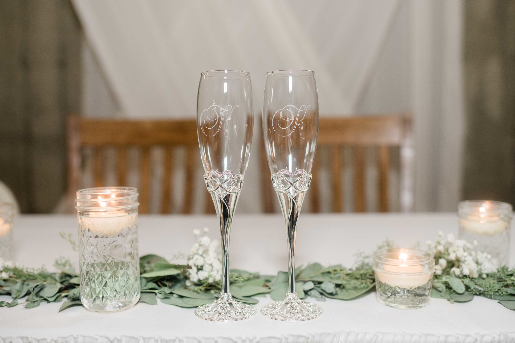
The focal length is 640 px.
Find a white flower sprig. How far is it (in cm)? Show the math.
Position in the image: (460, 257)
Edge pixels: (426, 243), (496, 270)
Apparent size = sqrt((496 - 426)**2 + (270 - 243)**2) = 75 px
True size ~ 8.6 cm
Distance = focal length * true size / apparent size = 640 * 8.6 / 75 = 73.4 cm
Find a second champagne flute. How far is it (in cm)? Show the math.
Position in the image: (290, 167)
Edge pixels: (290, 70), (292, 319)
Apparent size = sqrt((292 - 290)**2 + (319 - 70)**2) = 249 px
True size ~ 26.0 cm
Distance = focal length * true size / apparent size = 640 * 26.0 / 249 = 66.8 cm
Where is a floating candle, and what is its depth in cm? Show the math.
Position in the image: (403, 273)
Edge pixels: (377, 271), (430, 276)
Apparent size = sqrt((430 - 377)**2 + (276 - 271)**2) = 53 px
True size ~ 5.8 cm
Distance = focal length * true size / apparent size = 640 * 5.8 / 53 = 70.0 cm
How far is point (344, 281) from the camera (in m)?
0.735
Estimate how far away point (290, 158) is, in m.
0.670
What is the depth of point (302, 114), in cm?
66.3
